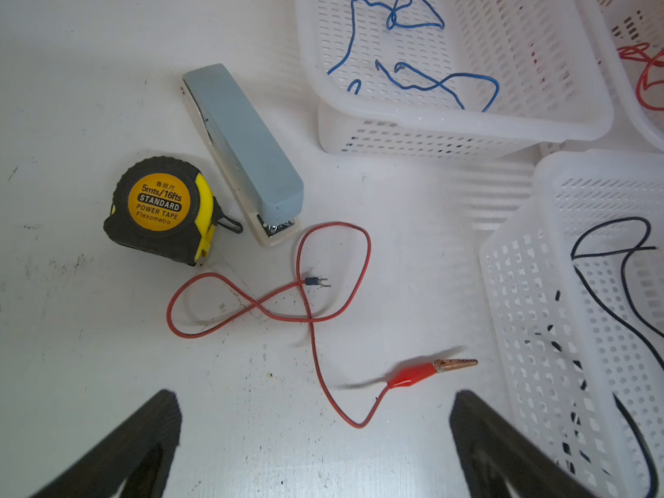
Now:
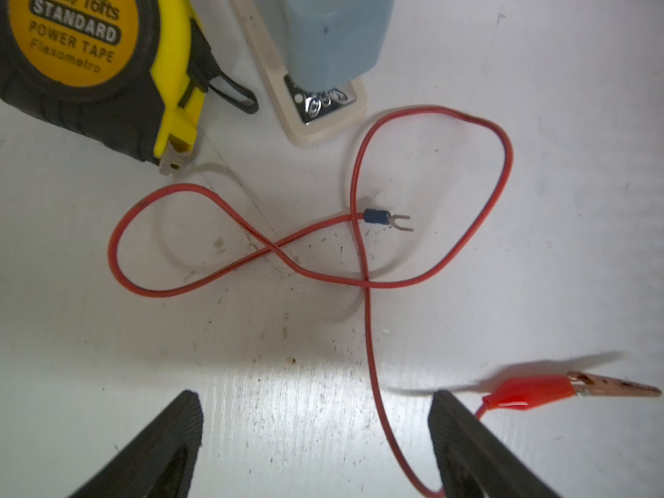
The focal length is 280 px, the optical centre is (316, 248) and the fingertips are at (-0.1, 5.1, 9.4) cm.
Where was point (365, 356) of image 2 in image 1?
[314, 365]
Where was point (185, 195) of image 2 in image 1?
[207, 279]
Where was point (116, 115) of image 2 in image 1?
[177, 242]
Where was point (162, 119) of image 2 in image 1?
[199, 242]
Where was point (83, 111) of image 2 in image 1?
[160, 242]
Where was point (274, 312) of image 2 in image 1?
[257, 344]
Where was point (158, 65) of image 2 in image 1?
[198, 218]
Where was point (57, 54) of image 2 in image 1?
[149, 217]
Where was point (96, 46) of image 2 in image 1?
[169, 212]
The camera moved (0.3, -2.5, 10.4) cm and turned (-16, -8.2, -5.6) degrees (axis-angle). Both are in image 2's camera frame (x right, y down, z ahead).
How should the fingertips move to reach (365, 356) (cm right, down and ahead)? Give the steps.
Same point in image 1: (314, 365)
Lens distortion: small
With the camera's turn undone = (314, 365) rotated by (16, 8.2, 5.6) degrees = (346, 282)
Disparity in y = 282 - 356 = -74 px
Pixels from centre = 282 - 248 = 34 px
Depth = (focal length × move down - pixels from centre × move ahead) / disparity = (280 × (-2.5) - 34 × 10.4) / (-74) = (-700 - 353.6) / (-74) = -1053.6 / (-74) = 14.2 cm
Right of the camera ≈ 2.5 cm
Down from the camera ≈ 5.1 cm
Offset = (right, down, depth) - fingertips = (2.5, 5.1, 14.2) - (-0.1, 5.1, 9.4) = (2.6, 0.0, 4.8) cm
Between the fingers? no
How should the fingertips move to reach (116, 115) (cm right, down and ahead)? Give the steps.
Same point in image 1: (177, 242)
Lens distortion: small
With the camera's turn undone = (177, 242) rotated by (16, 8.2, 5.6) degrees = (223, 152)
Disparity in x = 223 - 116 = 107 px
Pixels from centre = 223 - 316 = -93 px
Depth = (focal length × move right - pixels from centre × move ahead) / disparity = (280 × 0.3 - (-93) × 10.4) / 107 = (84 - (-967.2)) / 107 = 1051.2 / 107 = 9.8 cm
Right of the camera ≈ -7.1 cm
Down from the camera ≈ -4.4 cm
Offset = (right, down, depth) - fingertips = (-7.1, -4.4, 9.8) - (-0.1, 5.1, 9.4) = (-7.0, -9.5, 0.4) cm
Between the fingers? no
